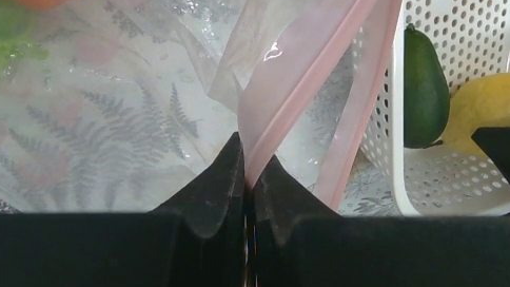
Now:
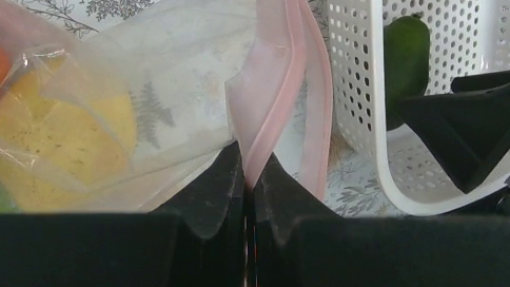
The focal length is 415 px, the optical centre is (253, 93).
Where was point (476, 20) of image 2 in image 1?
[502, 36]
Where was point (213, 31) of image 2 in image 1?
[238, 47]
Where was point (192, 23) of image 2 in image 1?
[217, 40]
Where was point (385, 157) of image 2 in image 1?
[401, 177]
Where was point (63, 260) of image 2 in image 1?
on the gripper
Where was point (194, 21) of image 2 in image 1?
[220, 38]
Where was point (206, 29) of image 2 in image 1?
[230, 45]
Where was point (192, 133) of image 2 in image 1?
[215, 144]
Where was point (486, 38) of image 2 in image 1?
out of view
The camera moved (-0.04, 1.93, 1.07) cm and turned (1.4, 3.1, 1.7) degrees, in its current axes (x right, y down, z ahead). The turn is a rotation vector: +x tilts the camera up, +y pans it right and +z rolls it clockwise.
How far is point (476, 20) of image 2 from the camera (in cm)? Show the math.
In image 1: (502, 36)
Lens distortion: small
Without the rotation = (502, 36) rotated by (-1.4, -3.1, -1.7) degrees = (470, 41)
Disparity in y = 41 − 20 = 21 px
Pixels from centre = 41 − 93 = -52 px
Depth = (focal length × move down − pixels from centre × move ahead) ÷ disparity = (415 × 1.93 − (-52) × 1.07) ÷ 21 = (800.95 − (-55.64)) ÷ 21 = 856.59 ÷ 21 = 40.8 cm
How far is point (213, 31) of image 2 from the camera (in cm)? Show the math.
In image 1: (238, 47)
Lens distortion: small
Without the rotation = (238, 47) rotated by (-1.4, -3.1, -1.7) degrees = (214, 58)
Disparity in y = 58 − 31 = 27 px
Pixels from centre = 58 − 93 = -35 px
Depth = (focal length × move down − pixels from centre × move ahead) ÷ disparity = (415 × 1.93 − (-35) × 1.07) ÷ 27 = (800.95 − (-37.45)) ÷ 27 = 838.4 ÷ 27 = 31.1 cm
